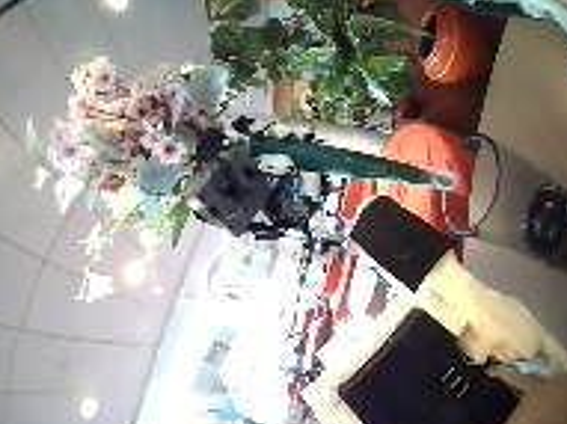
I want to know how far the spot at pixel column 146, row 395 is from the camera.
1.90 m
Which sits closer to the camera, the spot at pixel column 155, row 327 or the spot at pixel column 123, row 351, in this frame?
the spot at pixel column 123, row 351
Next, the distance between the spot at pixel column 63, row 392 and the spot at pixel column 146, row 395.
1.34 m
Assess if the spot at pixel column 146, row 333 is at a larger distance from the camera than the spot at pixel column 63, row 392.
yep
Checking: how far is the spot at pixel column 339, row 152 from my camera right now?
0.24 m
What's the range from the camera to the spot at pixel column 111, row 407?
1.36 m
